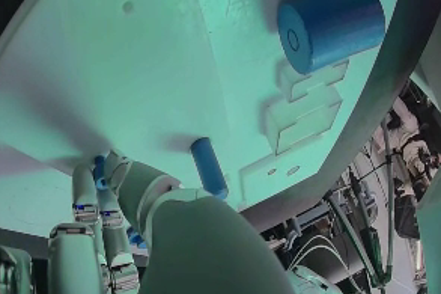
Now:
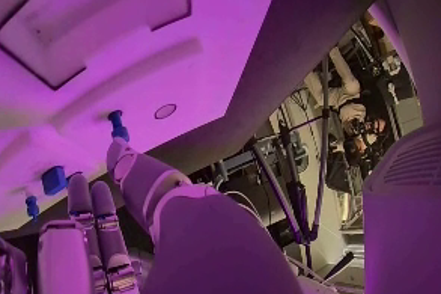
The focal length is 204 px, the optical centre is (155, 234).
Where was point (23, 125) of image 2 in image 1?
[230, 170]
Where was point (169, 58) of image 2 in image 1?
[306, 141]
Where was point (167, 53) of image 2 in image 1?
[306, 139]
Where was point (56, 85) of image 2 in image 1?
[276, 153]
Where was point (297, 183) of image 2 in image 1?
[369, 228]
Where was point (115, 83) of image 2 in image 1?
[281, 154]
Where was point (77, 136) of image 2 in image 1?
[247, 183]
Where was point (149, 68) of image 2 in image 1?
[297, 147]
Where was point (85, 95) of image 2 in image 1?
[265, 159]
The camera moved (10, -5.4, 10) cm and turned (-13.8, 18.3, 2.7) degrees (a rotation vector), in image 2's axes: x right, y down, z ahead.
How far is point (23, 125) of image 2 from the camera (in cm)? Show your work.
Match in image 1: (230, 170)
Lens distortion: too large to triangulate
Depth by eye ~ 11.3 cm
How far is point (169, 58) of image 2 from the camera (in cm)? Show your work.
Match in image 1: (306, 141)
Lens distortion: too large to triangulate
Depth by eye ~ 11.3 cm
